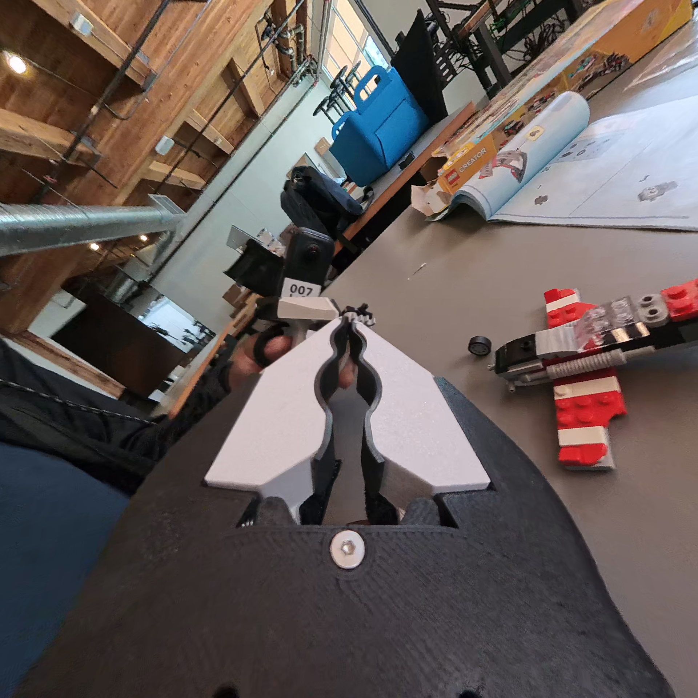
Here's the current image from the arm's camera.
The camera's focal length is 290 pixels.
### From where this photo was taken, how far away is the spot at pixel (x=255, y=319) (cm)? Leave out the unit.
278

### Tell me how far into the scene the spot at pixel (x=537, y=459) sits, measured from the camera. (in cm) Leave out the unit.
14

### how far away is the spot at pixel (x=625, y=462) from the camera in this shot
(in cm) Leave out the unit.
12

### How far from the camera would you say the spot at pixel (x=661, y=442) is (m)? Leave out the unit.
0.11

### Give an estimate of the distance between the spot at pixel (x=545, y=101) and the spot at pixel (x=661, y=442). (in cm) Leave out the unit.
42

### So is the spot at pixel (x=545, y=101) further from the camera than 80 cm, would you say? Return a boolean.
false

